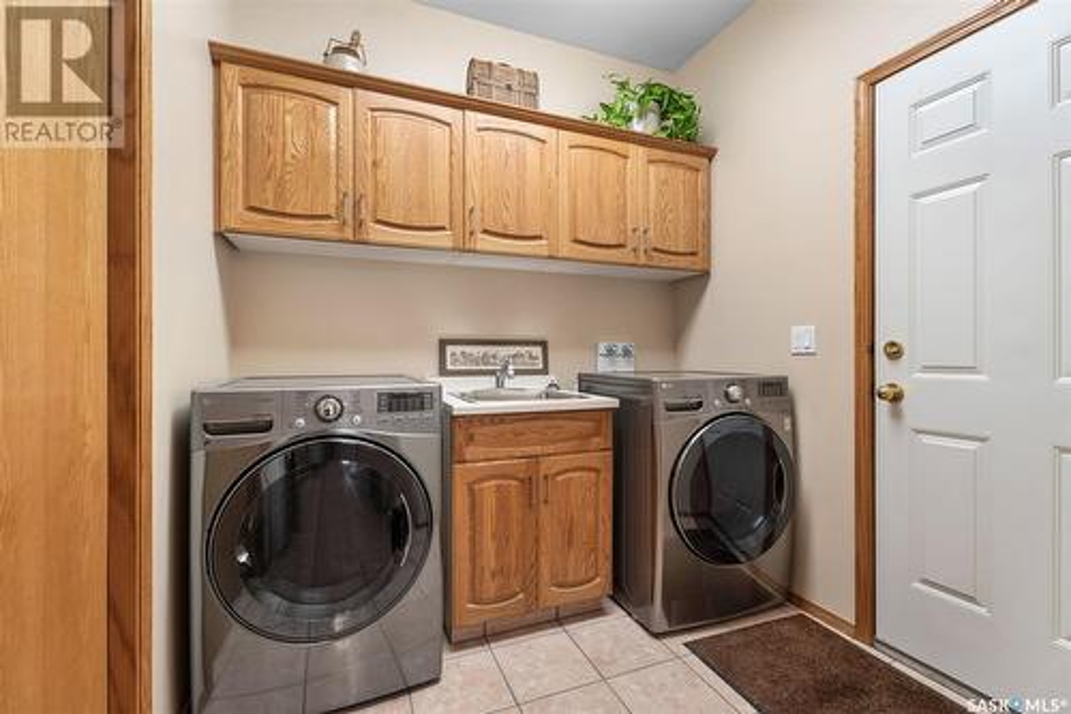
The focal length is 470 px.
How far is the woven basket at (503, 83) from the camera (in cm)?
209.4
